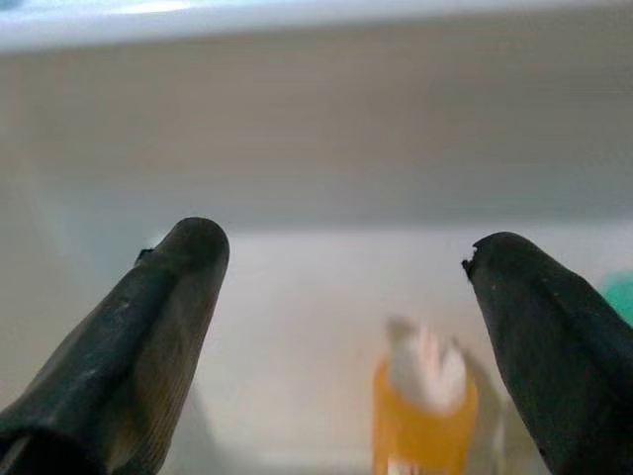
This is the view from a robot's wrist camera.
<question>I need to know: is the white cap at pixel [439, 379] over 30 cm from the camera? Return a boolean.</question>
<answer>False</answer>
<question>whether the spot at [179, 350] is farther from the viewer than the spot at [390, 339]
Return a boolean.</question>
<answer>False</answer>
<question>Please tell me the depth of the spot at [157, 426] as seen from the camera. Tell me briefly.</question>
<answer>Roughly 6.5 cm from the viewpoint.</answer>
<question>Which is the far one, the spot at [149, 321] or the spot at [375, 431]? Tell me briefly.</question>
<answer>the spot at [375, 431]</answer>
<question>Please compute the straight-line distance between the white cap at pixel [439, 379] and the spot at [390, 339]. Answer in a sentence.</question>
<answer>It comes to 3.0 cm.</answer>
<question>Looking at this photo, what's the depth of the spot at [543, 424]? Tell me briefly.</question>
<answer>Approximately 7.1 cm.</answer>
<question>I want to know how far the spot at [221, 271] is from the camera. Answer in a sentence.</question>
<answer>Its depth is about 9.2 cm.</answer>
